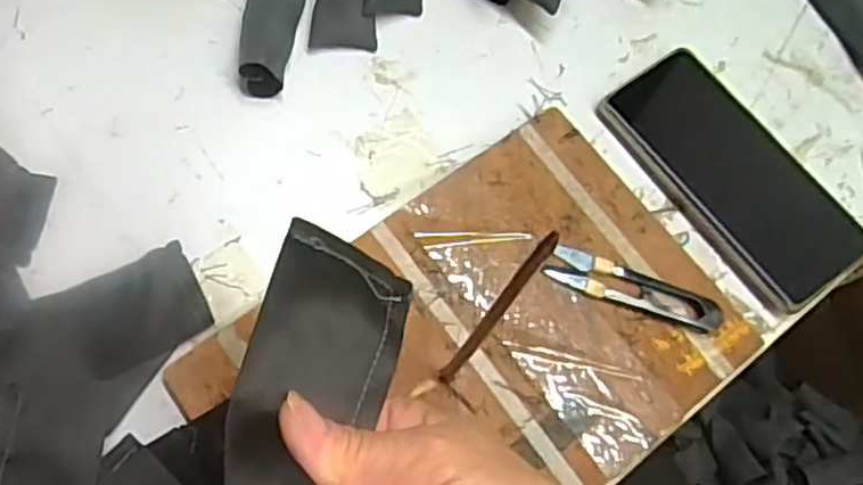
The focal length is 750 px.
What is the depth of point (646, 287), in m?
0.410
